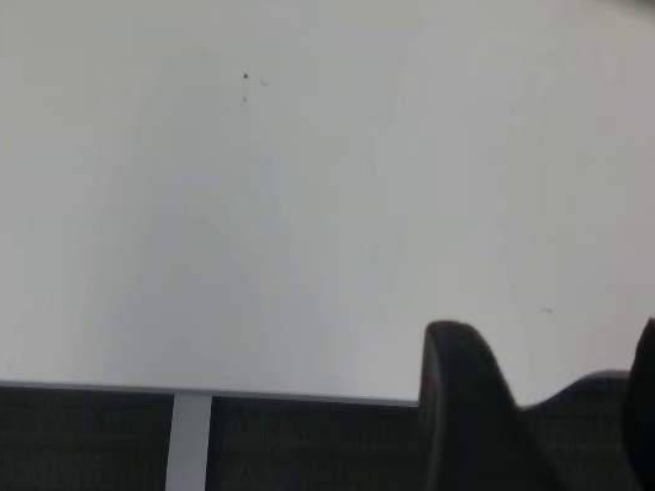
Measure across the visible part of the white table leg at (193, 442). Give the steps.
Actual span ≈ 6.1 cm
Edge pixels: (170, 441), (208, 444)
Apparent span = √((208 - 170)² + (444 - 441)²) = 38 px
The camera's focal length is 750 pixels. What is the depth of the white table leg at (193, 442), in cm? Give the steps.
Distance from the camera = focal length · actual span / apparent span = 750 · 6.1 / 38 = 120.4 cm
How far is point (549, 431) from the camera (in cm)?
122.6
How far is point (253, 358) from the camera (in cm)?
47.7
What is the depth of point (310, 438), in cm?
122.5
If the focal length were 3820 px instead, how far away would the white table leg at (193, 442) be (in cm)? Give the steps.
Distance from the camera = focal length · actual span / apparent span = 3820 · 6.1 / 38 = 613.2 cm
